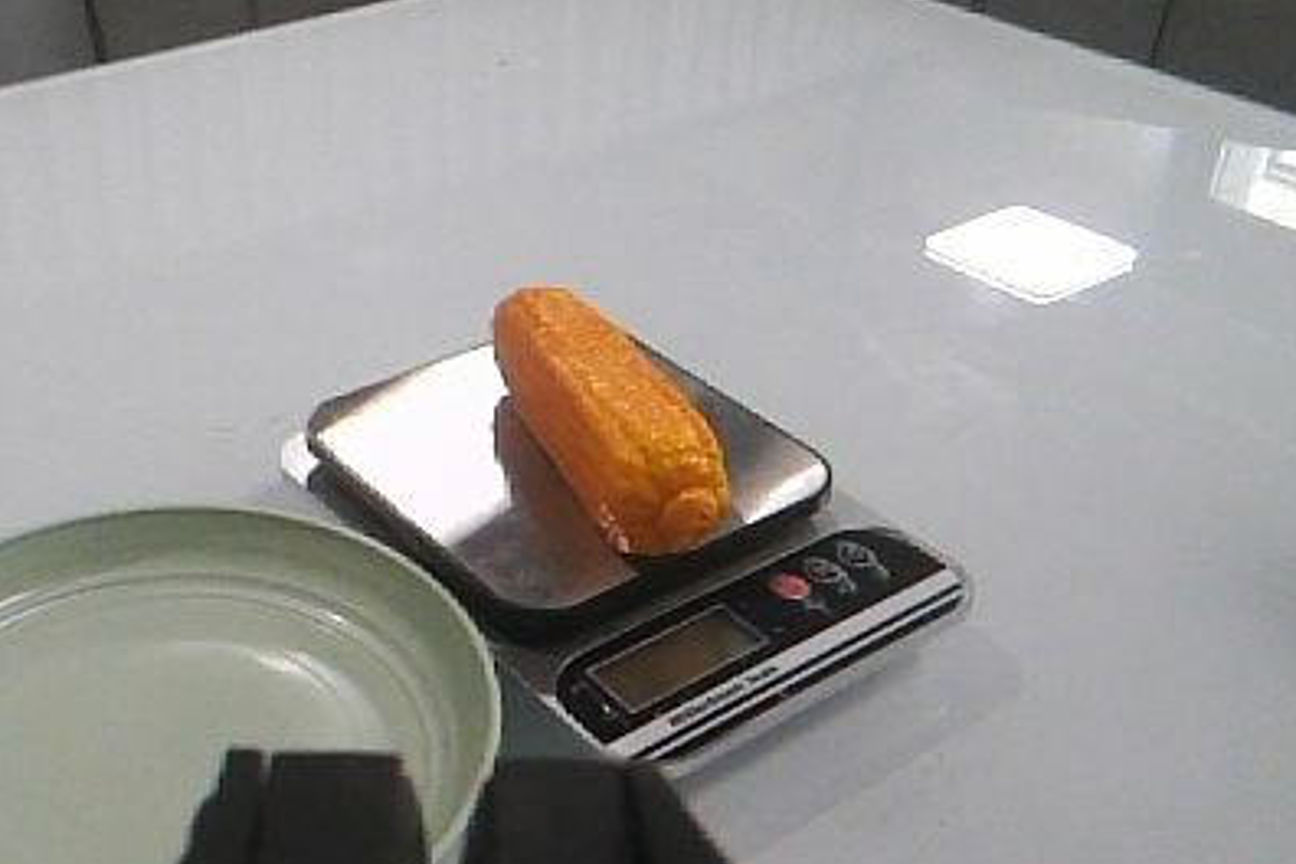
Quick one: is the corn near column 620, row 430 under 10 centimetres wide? Yep.
